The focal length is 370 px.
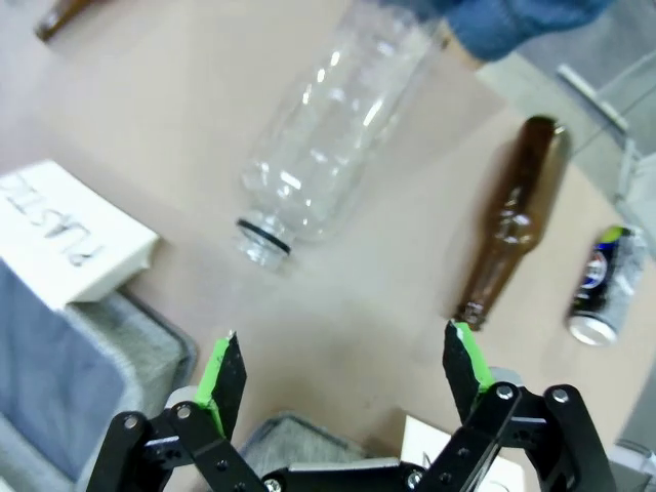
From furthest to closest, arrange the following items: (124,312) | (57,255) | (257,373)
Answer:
(257,373)
(124,312)
(57,255)

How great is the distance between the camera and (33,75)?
0.878 ft

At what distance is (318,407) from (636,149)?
1.92 m

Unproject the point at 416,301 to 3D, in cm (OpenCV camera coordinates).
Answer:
(6.9, 3.8, 28.8)

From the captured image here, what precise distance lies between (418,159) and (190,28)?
24.3 centimetres

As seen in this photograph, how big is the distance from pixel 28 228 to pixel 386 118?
283 mm

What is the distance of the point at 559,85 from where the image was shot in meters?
1.29

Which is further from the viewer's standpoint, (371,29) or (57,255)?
(371,29)

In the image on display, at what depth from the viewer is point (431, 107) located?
0.30m

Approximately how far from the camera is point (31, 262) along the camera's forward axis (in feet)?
0.55

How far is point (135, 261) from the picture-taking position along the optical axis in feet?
0.77

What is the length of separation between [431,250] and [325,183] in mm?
99

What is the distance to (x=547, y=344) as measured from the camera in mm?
297

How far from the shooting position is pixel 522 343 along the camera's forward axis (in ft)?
0.96

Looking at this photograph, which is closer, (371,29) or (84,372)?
(84,372)

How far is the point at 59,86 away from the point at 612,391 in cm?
65.0

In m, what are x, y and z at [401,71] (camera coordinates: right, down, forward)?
(0.065, -0.164, 0.304)

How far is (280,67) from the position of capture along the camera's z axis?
292 millimetres

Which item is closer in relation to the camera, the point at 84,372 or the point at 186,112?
the point at 84,372

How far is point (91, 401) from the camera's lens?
231 millimetres

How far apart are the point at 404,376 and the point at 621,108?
1.86 metres

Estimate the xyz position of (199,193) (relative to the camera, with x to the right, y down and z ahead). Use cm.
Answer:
(-10.1, -4.7, 27.7)

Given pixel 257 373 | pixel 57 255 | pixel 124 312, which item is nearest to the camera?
pixel 57 255
